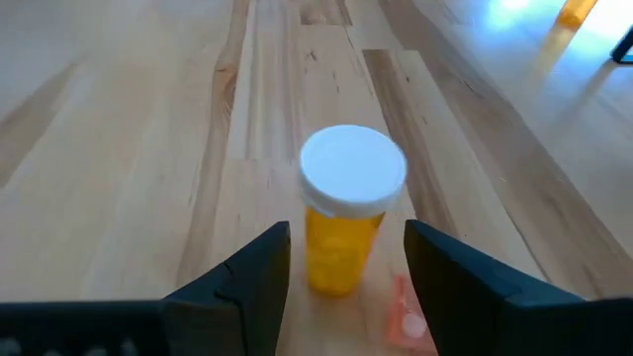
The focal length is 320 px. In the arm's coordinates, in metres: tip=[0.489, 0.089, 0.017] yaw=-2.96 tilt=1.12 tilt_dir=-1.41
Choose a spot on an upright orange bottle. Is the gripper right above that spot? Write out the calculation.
Upright orange bottle: at (345, 207)
Where the gripper would land: (354, 232)
Offset right in the image ≈ -0.007 m
Offset up in the image ≈ -0.017 m (measured in the arm's xy plane; from this camera angle, the point appears above the landing spot)
Image right, in the arm's axes = (cos(yaw), sin(yaw)) = (cos(-2.96), sin(-2.96)) = (-0.984, -0.181)
Image up, in the arm's axes = (-sin(yaw), cos(yaw)) = (0.181, -0.984)
Move = offset right × image right + offset up × image up = -0.007 × (-0.984, -0.181) + (-0.017) × (0.181, -0.984) = (0.004, 0.018) m
New position = tip + move = (0.489, 0.089) + (0.004, 0.018) = (0.493, 0.107) m
Distance to move = √(0.004² + 0.018²) = 0.018 m
Lined up (within 0.02 m)? 0.018 < 0.02, so yes
